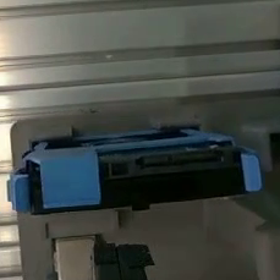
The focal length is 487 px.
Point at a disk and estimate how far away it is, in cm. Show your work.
Location: (138, 172)
Edge pixels: (9, 180), (258, 159)
Apparent size = √((258 - 9)² + (180 - 159)²) = 250 px
Actual size ≈ 11.0 cm
Depth = focal length · actual size / apparent size = 487 · 11.0 / 250 = 21.4 cm
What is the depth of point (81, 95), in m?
0.380
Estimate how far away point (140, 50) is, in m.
0.383
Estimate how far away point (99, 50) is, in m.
0.382
